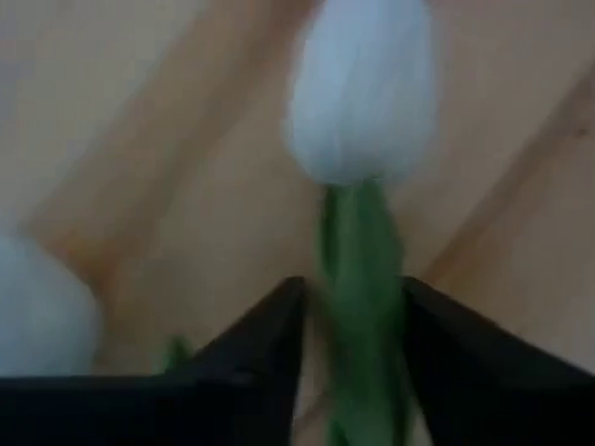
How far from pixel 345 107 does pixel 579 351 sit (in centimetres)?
9.8

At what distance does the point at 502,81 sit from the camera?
111 mm

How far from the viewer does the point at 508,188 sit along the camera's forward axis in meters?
0.112

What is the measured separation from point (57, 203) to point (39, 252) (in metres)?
0.016

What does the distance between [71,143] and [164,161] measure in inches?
1.02

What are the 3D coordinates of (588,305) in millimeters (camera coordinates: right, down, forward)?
(85, 24, 112)

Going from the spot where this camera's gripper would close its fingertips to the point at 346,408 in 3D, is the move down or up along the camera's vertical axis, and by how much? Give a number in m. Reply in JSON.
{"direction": "down", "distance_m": 0.029}

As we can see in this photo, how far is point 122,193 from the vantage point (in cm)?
11.2

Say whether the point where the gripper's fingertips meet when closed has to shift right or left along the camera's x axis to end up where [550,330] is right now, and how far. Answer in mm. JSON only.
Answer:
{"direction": "right", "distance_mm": 58}

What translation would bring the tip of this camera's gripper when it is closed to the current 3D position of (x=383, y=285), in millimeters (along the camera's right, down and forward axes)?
(6, -4, -9)

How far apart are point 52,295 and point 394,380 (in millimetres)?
87

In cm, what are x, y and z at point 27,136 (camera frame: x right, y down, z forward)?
(-7.4, -2.4, 11.3)

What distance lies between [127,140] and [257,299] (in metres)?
0.057

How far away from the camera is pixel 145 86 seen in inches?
4.44

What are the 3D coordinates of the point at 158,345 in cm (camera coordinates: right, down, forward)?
(-3.7, 3.3, 10.8)

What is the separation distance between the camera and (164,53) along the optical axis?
0.112 meters

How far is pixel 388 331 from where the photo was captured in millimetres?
100

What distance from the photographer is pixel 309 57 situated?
107mm

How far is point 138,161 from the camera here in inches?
4.45

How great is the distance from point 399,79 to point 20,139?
104mm

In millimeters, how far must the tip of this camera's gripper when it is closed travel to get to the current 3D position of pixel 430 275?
23

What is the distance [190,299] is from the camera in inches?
4.30
